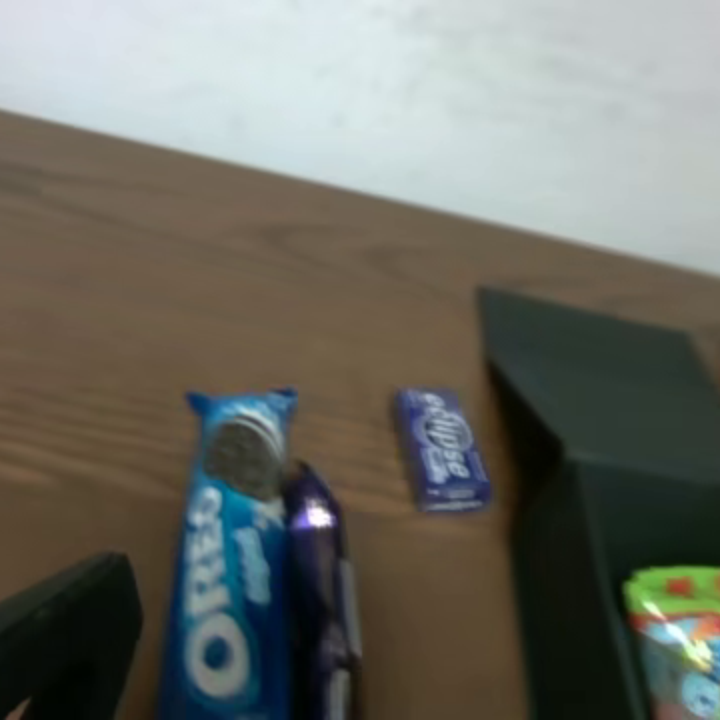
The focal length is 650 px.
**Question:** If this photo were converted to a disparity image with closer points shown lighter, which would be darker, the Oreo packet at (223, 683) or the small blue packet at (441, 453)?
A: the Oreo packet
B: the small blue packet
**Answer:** B

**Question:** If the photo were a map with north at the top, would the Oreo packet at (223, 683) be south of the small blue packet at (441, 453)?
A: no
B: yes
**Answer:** B

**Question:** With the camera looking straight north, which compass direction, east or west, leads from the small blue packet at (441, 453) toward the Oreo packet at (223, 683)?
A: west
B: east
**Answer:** A

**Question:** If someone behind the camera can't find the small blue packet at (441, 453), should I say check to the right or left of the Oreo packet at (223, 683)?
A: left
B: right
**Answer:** B

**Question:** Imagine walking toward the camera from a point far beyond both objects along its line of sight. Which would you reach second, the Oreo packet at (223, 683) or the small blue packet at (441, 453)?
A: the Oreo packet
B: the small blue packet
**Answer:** A

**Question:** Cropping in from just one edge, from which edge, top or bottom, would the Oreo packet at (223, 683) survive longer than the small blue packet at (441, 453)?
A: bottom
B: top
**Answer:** B

